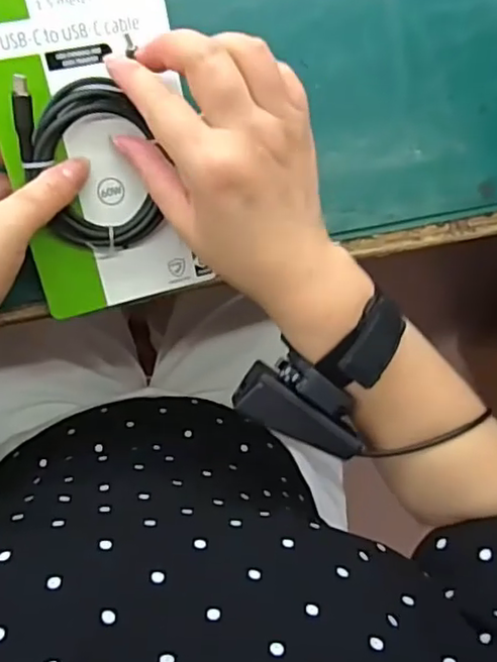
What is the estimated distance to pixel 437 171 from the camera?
1.304 ft

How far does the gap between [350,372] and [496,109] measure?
211 millimetres

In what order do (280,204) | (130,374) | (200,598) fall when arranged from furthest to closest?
(130,374), (280,204), (200,598)

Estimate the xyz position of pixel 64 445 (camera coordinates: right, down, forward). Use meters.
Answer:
(-0.136, 0.085, 0.462)

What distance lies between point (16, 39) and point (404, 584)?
1.109ft

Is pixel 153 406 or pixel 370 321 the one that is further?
pixel 153 406

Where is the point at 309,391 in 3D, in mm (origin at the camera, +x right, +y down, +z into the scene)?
(32, 31, 328)

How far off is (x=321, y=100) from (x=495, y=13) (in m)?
0.127

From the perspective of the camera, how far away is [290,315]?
0.329m

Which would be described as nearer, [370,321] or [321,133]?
[370,321]

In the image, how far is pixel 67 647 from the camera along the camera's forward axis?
24.2 cm

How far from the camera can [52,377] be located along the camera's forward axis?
1.791ft

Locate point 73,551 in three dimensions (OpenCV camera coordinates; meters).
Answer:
(-0.081, 0.102, 0.287)

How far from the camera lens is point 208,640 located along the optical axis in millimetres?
256

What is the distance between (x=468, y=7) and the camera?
0.401m

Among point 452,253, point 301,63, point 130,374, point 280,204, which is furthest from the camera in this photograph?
point 452,253

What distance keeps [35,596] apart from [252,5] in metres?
0.334

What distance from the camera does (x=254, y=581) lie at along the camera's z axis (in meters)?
0.287

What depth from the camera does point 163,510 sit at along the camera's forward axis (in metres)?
0.338

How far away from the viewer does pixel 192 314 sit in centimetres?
62.6

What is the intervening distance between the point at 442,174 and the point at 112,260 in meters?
0.211

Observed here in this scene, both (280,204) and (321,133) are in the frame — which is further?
(321,133)

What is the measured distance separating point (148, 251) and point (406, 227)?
161 millimetres
